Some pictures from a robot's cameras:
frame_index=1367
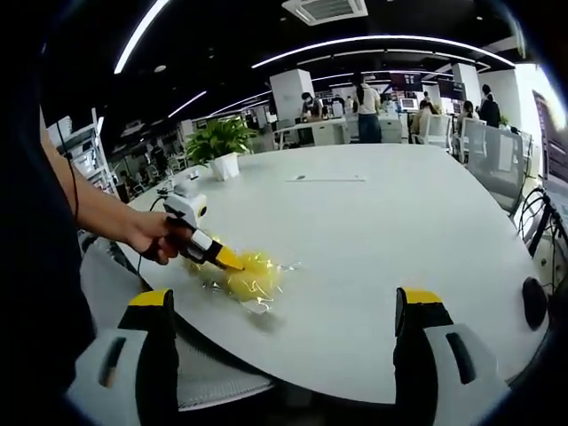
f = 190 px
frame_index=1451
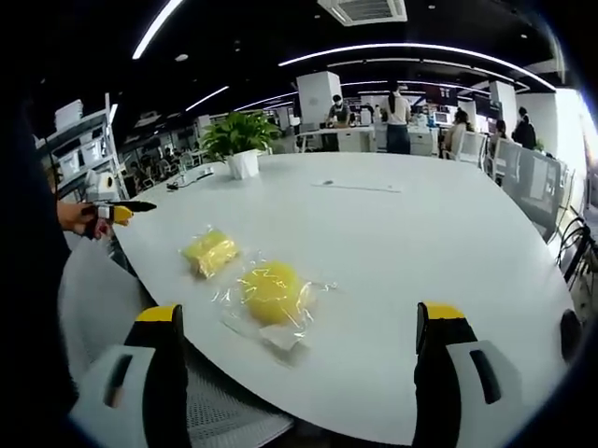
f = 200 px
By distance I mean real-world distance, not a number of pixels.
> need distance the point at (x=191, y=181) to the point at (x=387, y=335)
About 1307 mm.
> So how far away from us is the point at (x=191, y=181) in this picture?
About 1129 mm.
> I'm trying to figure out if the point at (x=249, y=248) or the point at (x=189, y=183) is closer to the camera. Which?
The point at (x=249, y=248).
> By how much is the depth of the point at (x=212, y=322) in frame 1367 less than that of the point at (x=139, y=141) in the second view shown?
4022 mm.
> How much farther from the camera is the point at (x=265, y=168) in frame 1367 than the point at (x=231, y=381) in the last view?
850 mm.
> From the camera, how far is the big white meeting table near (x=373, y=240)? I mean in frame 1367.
About 326 mm.
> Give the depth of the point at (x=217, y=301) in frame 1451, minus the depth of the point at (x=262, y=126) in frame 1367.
-5497 mm.
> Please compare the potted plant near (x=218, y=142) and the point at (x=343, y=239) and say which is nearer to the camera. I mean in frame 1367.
The point at (x=343, y=239).
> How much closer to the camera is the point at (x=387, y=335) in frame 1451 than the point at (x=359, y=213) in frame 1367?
240 mm.
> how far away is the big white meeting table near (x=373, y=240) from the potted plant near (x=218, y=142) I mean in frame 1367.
About 797 mm.
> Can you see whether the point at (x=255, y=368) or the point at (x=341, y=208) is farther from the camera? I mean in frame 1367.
The point at (x=341, y=208).
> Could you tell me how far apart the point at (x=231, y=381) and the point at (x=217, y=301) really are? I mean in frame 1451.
About 130 mm.
